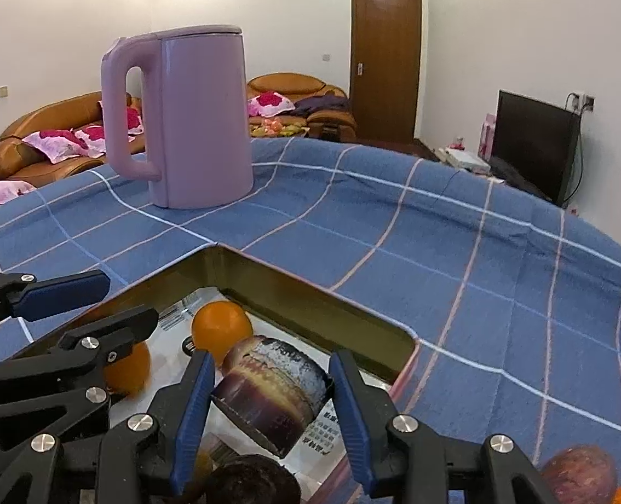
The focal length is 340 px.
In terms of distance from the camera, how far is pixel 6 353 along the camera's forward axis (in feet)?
0.514

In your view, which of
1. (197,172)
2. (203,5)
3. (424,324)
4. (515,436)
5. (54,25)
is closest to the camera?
(515,436)

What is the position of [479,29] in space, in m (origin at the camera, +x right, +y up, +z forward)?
(1.451, 1.828, 2.067)

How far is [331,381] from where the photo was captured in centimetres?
10.7

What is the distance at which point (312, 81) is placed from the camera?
3.597 metres

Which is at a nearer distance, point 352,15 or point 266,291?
point 266,291

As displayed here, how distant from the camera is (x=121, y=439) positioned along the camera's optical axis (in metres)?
0.060

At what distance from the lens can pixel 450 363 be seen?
0.643 feet

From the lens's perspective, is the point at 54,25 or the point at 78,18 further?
the point at 78,18

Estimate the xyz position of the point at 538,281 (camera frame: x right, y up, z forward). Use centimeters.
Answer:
(21.6, -2.4, 26.3)

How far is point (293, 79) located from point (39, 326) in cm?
397.3

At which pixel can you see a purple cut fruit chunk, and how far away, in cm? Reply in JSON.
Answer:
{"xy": [271, 395], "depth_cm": 9.5}

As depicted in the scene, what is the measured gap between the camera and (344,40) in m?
3.550

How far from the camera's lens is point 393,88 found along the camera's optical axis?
3.844 metres

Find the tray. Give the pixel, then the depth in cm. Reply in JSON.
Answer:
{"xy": [320, 300], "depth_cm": 18.3}

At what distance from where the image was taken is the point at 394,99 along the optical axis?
3.916 metres

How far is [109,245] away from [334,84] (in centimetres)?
414.8

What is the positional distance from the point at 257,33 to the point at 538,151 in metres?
3.549

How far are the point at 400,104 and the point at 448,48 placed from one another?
1174mm
